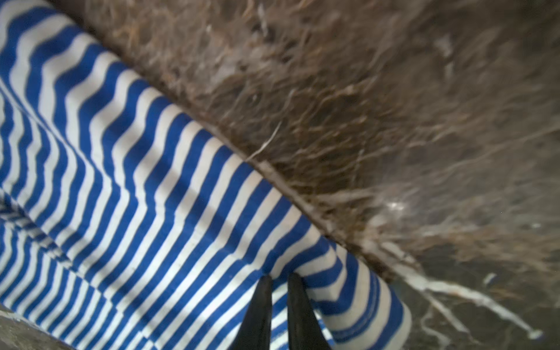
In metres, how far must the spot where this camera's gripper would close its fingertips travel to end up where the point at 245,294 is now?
0.019

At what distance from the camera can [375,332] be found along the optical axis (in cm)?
8.2

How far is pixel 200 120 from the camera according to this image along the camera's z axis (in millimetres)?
78

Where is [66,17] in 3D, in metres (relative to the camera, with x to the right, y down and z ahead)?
(-0.079, -0.054, 0.073)

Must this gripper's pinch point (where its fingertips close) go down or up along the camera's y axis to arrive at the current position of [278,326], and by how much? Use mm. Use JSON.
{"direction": "down", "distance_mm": 20}

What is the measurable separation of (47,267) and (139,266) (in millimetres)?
77

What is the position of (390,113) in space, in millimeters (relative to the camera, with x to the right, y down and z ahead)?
(36, -18, 64)

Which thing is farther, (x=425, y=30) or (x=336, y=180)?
(x=336, y=180)

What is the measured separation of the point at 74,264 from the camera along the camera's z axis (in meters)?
0.117

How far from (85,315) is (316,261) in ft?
0.567

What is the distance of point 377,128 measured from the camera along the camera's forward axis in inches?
2.61

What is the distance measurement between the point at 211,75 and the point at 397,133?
6.7 cm

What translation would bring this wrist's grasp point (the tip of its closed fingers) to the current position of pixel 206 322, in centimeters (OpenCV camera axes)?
(-4.3, 3.0, 1.9)

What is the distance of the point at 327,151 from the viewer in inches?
2.85

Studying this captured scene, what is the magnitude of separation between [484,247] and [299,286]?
0.233 feet

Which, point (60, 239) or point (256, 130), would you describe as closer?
point (256, 130)

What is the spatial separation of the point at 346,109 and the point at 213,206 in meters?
0.063

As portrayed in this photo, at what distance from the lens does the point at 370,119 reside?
66 millimetres

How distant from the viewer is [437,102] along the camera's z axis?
0.199 ft

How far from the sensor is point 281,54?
6.4 centimetres

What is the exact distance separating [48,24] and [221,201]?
0.280ft

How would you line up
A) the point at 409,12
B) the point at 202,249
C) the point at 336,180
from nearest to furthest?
1. the point at 409,12
2. the point at 336,180
3. the point at 202,249

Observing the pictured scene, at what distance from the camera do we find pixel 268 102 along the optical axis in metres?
0.070

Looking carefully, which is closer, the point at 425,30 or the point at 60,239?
the point at 425,30

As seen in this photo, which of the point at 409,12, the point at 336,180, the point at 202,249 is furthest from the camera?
the point at 202,249

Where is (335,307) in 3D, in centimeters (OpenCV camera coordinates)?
(2.3, 5.1, 8.0)

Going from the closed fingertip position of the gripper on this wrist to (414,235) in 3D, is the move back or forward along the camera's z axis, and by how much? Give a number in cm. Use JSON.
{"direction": "back", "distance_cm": 1.8}
